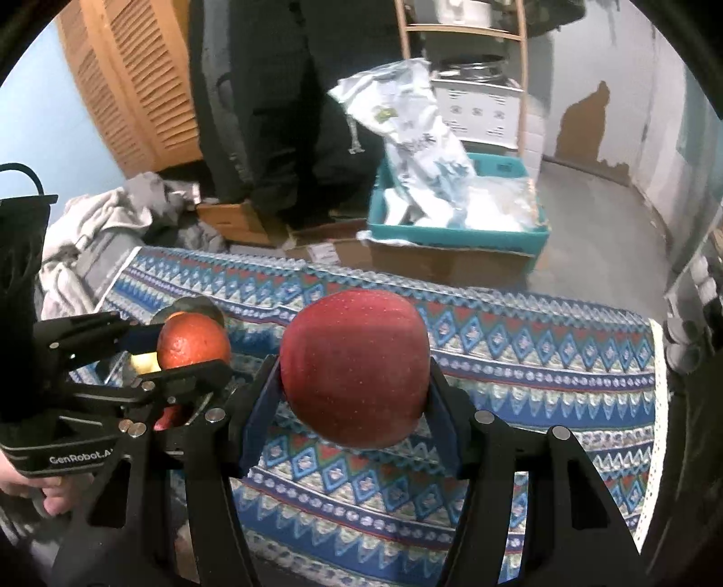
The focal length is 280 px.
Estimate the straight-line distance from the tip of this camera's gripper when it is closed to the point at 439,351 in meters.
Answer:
0.226

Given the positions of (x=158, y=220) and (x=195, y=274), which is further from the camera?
(x=158, y=220)

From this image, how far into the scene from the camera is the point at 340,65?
41.9cm

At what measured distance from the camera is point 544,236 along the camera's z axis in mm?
410

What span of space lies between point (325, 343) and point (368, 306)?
21 millimetres

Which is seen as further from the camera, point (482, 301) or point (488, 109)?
point (488, 109)

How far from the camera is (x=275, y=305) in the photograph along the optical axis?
1.319 feet

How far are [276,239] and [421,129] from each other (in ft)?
2.212

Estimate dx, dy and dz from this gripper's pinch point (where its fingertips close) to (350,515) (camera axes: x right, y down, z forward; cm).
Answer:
(0.0, 20.2, 9.7)

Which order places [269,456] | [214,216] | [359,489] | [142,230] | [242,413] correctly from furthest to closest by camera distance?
[214,216] → [142,230] → [269,456] → [359,489] → [242,413]

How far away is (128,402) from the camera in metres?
0.084

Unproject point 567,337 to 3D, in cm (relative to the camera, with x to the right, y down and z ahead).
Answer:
(28.7, 6.1, 28.1)

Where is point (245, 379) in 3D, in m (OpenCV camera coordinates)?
(-0.132, 0.111, 0.323)

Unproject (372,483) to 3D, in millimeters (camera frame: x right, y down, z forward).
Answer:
(25, 207, 250)

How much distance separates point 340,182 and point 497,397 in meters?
0.575

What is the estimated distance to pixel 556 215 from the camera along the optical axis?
2.955ft

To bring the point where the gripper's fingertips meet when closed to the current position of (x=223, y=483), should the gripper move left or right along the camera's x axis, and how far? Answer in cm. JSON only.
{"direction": "left", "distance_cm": 3.1}

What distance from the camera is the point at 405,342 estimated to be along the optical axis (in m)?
0.092

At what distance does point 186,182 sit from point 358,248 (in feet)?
2.564

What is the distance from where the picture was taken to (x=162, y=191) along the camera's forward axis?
77.4 cm

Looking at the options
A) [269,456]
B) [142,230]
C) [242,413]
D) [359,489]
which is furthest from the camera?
[142,230]

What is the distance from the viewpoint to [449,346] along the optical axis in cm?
32.3

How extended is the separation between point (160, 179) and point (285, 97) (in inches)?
26.25

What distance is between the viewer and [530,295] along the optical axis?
0.315 meters

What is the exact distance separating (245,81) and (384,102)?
0.918 ft

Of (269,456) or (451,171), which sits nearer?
(269,456)

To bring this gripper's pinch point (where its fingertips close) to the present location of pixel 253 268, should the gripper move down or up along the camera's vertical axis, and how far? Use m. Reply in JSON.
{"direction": "up", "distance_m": 0.077}
